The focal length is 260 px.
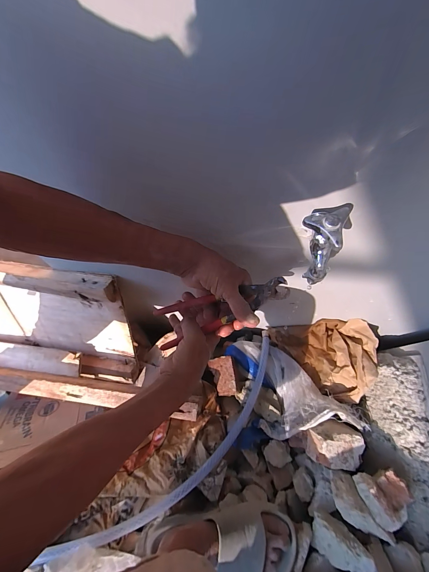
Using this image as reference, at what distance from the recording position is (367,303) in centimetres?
52.9

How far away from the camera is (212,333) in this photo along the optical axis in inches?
15.17

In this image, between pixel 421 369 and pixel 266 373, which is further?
pixel 266 373

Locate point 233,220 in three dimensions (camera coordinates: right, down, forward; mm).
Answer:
(26, -91, 363)

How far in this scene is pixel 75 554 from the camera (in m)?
0.424

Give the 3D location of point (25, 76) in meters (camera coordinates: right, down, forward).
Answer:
(-0.172, -0.190, 0.235)

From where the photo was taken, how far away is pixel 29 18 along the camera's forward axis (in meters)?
0.194

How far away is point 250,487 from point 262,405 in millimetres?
166

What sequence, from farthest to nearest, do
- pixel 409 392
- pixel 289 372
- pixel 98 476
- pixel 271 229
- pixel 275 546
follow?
pixel 289 372, pixel 409 392, pixel 275 546, pixel 271 229, pixel 98 476

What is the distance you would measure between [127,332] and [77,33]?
0.575m

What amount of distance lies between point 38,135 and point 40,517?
0.367 meters

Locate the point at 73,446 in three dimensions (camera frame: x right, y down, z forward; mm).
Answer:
(-143, 162, 262)

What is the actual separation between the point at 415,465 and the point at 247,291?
488mm

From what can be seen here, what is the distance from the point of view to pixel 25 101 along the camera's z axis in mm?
256

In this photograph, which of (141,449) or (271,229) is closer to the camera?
(271,229)

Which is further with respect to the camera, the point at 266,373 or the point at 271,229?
the point at 266,373

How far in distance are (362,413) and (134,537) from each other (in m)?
0.529

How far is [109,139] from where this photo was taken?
0.947 ft

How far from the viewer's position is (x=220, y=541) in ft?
1.391

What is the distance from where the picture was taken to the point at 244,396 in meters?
0.656

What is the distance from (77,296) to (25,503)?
0.404 meters

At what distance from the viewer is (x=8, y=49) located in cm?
21.6

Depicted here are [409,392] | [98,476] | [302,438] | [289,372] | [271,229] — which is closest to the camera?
[98,476]
